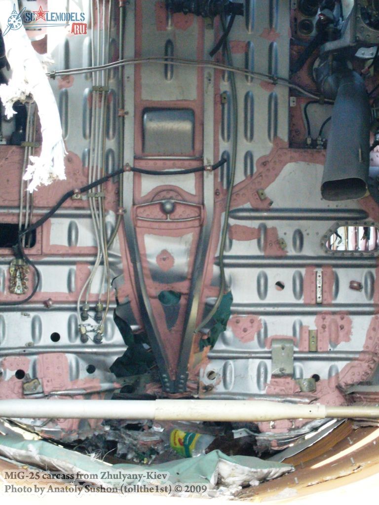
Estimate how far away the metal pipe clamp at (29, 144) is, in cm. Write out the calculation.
Endpoints: (21, 144), (40, 145)
Real size ≈ 4.9 cm
Size in pixels = √((40 − 21)² + (145 − 144)²) = 19 px
Focal length ≈ 1370 px
Depth = focal length × real size ÷ size in pixels = 1370 × 4.9 ÷ 19 = 353.3 cm
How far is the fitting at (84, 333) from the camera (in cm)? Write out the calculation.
Endpoints: (82, 324), (85, 343)
Real size ≈ 5.0 cm
Size in pixels = √((85 − 82)² + (343 − 324)²) = 19 px
Depth = focal length × real size ÷ size in pixels = 1370 × 5.0 ÷ 19 = 360.5 cm
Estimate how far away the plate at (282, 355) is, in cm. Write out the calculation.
Endpoints: (282, 338), (282, 376)
Real size ≈ 9.9 cm
Size in pixels = 376 − 338 = 38 px
Depth = focal length × real size ÷ size in pixels = 1370 × 9.9 ÷ 38 = 356.9 cm
